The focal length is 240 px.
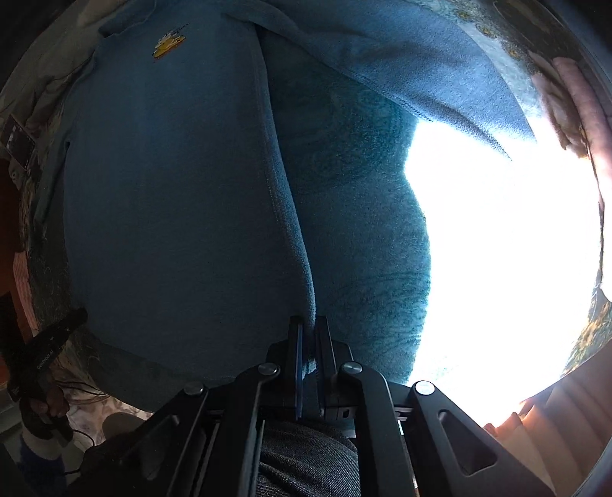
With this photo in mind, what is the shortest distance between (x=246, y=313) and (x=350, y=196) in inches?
3.99

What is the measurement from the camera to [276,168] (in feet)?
0.454

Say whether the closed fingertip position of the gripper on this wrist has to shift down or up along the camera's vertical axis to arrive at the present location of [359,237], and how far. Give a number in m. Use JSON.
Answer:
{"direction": "up", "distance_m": 0.051}

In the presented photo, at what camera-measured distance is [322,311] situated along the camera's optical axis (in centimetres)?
13.9

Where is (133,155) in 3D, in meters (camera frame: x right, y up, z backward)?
(-0.170, 0.106, -0.169)

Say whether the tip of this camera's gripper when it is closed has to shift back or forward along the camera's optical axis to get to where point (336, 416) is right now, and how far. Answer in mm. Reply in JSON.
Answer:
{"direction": "back", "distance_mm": 61}

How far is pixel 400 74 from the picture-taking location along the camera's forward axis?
0.109 m

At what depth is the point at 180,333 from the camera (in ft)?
0.547

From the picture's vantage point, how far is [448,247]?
12.7 cm

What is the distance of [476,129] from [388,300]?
0.130m

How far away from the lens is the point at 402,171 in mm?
123

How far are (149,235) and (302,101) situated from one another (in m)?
0.162

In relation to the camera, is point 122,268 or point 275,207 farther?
point 122,268

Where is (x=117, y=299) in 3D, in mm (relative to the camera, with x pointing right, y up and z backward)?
(-192, -37, -181)

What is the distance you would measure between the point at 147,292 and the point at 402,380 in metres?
0.218

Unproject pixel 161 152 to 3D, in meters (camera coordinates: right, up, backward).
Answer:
(-0.127, 0.098, -0.162)

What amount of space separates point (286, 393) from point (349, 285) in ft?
0.261

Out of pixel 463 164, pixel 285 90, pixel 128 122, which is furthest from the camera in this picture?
pixel 128 122

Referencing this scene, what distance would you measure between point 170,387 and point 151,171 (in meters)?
0.198

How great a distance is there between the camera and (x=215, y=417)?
6.1 centimetres

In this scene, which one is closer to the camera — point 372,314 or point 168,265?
point 372,314

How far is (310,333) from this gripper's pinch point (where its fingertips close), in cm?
1.2

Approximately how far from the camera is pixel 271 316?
0.495 feet

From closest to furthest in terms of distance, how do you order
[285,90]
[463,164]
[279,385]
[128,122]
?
[279,385], [463,164], [285,90], [128,122]

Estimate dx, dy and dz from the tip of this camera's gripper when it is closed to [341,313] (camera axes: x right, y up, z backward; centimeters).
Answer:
(2.0, 0.6, -0.8)

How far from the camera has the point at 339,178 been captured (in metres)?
0.133

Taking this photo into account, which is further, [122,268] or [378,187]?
[122,268]
